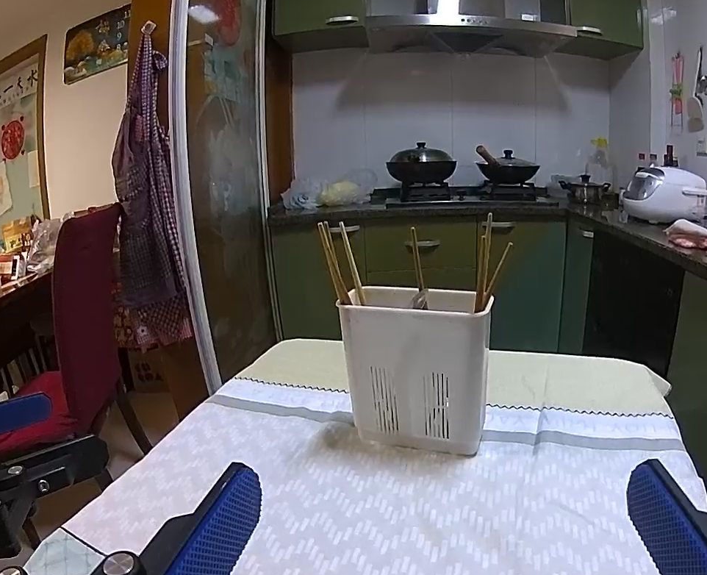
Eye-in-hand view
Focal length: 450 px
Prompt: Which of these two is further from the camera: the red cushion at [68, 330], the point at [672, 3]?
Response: the point at [672, 3]

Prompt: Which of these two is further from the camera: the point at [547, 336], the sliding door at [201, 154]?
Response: the point at [547, 336]

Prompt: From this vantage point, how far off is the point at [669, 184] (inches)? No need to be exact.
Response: 51 inches

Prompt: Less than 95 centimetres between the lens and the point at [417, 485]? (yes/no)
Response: yes

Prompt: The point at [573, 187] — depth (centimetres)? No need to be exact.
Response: 196 centimetres

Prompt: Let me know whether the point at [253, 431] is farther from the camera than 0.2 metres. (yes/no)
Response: yes

